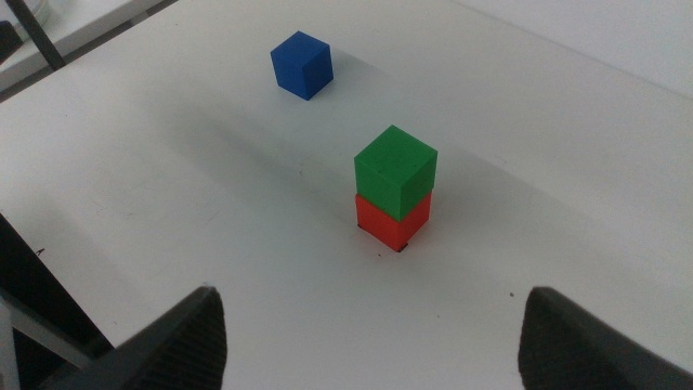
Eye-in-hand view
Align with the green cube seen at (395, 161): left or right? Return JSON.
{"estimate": "right"}
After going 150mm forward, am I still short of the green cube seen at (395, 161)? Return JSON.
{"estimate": true}
